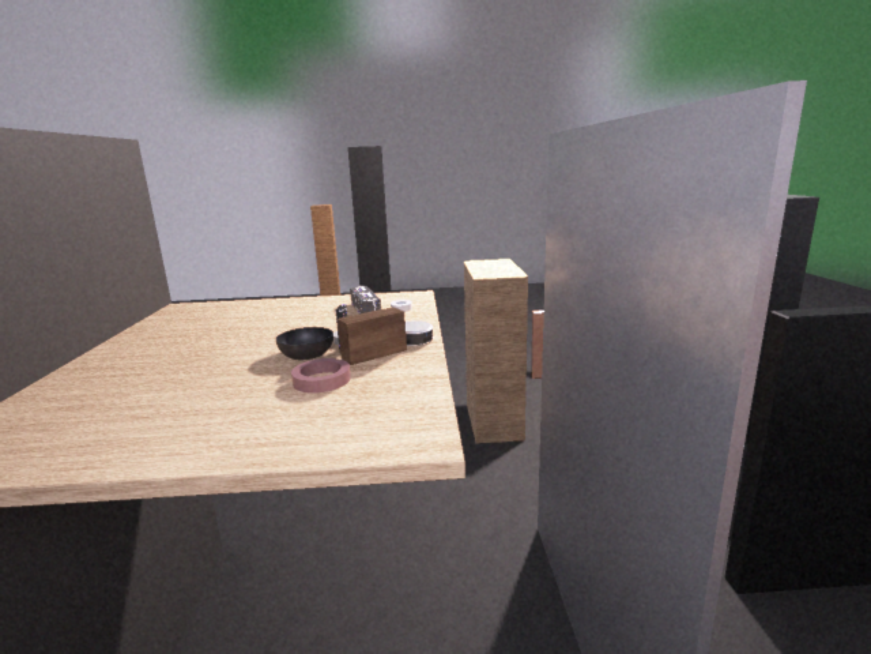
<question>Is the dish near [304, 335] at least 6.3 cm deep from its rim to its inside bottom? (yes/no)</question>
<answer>No.</answer>
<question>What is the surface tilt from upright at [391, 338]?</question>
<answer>0°.</answer>
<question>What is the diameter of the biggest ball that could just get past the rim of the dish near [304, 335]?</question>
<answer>11.5 cm.</answer>
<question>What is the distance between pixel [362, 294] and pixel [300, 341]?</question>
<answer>29.5 cm.</answer>
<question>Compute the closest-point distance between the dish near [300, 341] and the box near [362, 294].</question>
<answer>20.1 cm.</answer>
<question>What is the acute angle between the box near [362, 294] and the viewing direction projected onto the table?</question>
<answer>19°.</answer>
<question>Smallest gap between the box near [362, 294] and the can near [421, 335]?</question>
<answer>18.4 cm.</answer>
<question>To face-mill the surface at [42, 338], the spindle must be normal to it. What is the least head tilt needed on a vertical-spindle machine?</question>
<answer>90°.</answer>
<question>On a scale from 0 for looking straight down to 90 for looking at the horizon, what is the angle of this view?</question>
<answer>72°.</answer>
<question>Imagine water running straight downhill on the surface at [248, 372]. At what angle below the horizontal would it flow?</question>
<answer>0°.</answer>
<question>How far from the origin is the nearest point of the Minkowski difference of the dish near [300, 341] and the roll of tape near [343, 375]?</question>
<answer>5.1 cm.</answer>
